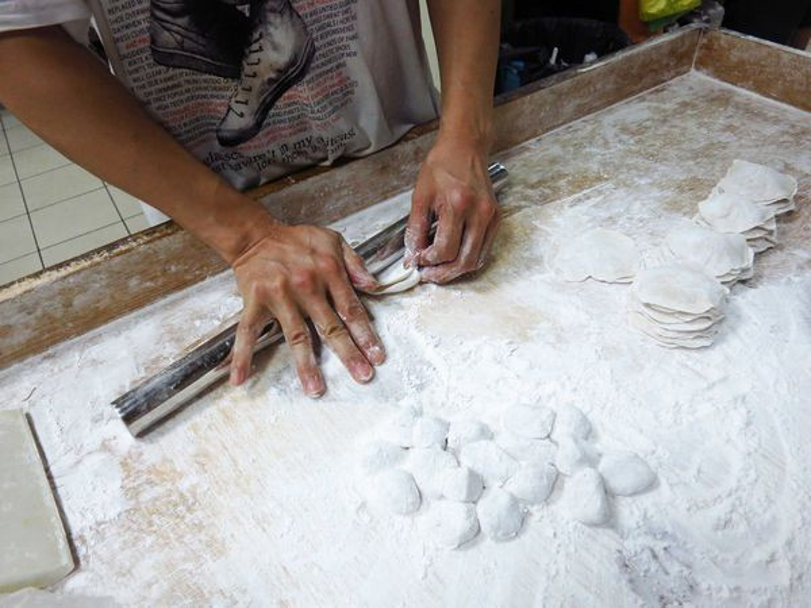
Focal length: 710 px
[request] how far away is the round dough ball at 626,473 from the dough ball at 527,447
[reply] 7.5 centimetres.
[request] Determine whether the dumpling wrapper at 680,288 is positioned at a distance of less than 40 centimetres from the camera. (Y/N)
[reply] N.
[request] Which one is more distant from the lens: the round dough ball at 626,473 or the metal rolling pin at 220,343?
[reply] The metal rolling pin.
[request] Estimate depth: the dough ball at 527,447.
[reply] 55.3 centimetres.
